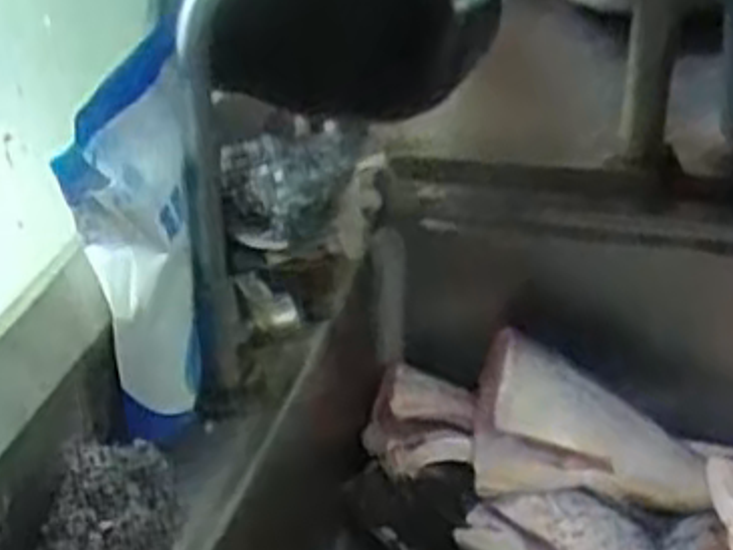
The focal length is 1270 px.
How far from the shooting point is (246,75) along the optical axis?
0.87m

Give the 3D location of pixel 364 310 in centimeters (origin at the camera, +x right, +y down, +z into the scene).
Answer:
(-0.2, 2.9, 103.6)

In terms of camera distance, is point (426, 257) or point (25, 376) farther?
point (426, 257)

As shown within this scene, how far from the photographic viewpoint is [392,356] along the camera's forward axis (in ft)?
3.58

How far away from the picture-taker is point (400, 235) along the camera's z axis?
3.376ft

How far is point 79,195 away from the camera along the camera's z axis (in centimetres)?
69.9

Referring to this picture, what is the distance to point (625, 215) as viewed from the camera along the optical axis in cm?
106.3

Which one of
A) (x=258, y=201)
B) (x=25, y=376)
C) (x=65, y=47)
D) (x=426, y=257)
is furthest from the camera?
(x=426, y=257)

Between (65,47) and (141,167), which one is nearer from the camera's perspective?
(141,167)

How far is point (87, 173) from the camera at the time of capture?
69.9 cm

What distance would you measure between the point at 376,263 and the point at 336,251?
11.3 cm

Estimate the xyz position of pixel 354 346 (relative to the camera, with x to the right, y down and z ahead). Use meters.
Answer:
(-0.010, 0.059, 1.047)

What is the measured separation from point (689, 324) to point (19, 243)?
0.61m

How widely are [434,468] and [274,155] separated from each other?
27.4 cm

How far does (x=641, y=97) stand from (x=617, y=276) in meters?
0.15

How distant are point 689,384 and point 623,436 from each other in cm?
15.5

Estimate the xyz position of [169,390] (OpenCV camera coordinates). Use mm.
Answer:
(-120, 71, 772)

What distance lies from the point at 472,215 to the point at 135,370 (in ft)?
1.38

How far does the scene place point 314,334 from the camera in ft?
2.90

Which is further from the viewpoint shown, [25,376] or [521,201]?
[521,201]

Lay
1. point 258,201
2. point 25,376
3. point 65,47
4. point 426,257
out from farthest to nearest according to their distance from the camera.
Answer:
point 426,257
point 258,201
point 65,47
point 25,376

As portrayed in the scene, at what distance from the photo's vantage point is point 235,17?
0.75 m

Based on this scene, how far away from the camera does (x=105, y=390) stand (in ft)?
2.46
